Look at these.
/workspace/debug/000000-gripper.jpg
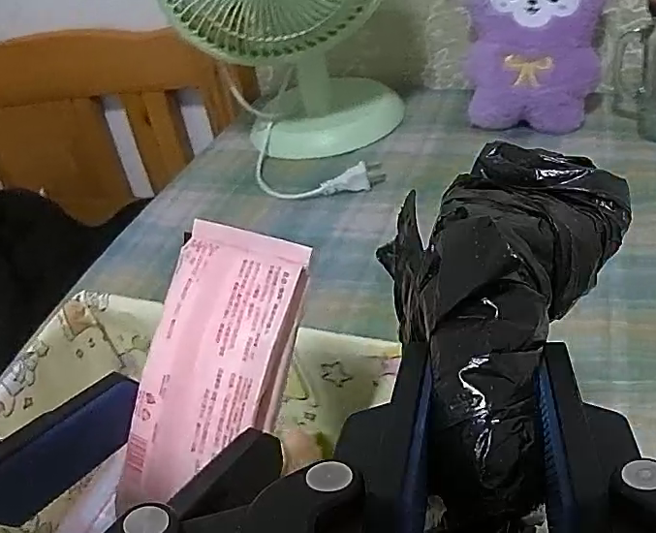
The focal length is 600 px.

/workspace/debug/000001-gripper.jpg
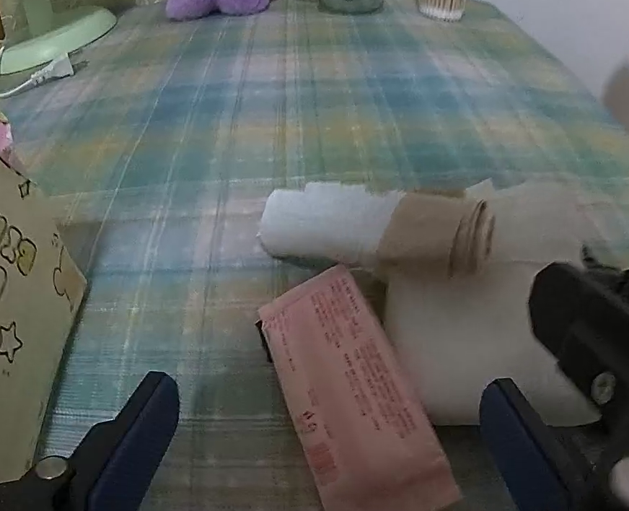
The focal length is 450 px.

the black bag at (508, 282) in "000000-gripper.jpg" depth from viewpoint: 4.2 inches.
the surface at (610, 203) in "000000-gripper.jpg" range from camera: 4.9 inches.
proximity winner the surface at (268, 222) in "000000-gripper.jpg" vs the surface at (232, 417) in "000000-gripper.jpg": The surface at (232, 417) in "000000-gripper.jpg".
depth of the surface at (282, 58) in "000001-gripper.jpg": 13.7 inches.
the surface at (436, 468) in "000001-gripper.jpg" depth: 4.5 inches.
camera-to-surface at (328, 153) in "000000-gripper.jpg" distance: 23.7 inches.
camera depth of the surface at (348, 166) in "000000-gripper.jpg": 22.9 inches.
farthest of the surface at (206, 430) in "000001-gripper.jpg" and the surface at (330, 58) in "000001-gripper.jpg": The surface at (330, 58) in "000001-gripper.jpg".
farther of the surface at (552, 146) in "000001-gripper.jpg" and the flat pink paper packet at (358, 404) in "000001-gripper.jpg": The surface at (552, 146) in "000001-gripper.jpg".
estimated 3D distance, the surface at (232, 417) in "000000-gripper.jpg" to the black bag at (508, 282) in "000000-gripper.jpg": 2.9 inches.
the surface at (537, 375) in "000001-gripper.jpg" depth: 4.5 inches.
